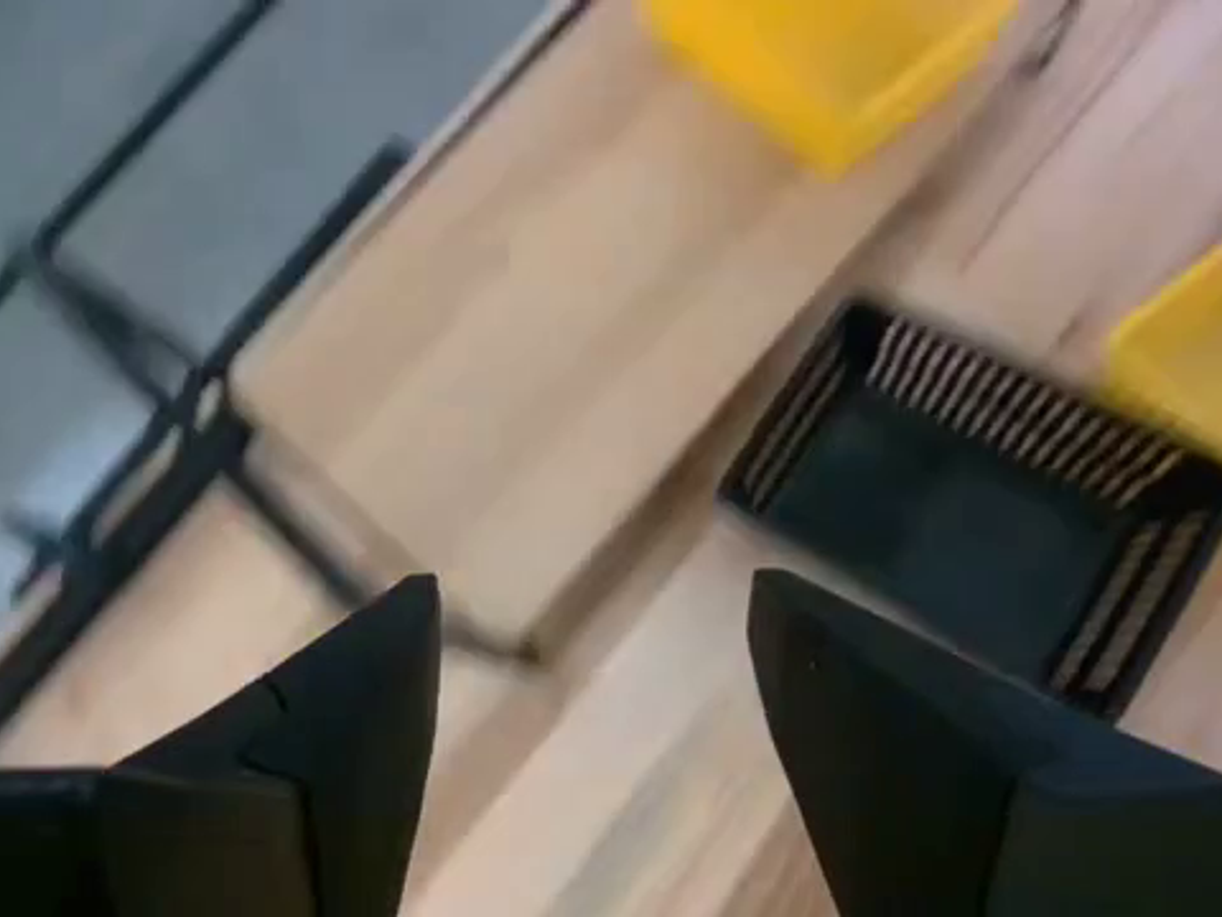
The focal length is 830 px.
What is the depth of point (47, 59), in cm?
191.7
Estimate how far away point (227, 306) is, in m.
1.55
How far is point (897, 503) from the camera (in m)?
0.37
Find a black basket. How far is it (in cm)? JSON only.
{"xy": [994, 497], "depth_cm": 35.8}
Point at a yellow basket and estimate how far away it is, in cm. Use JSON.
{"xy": [833, 67], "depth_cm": 39.8}
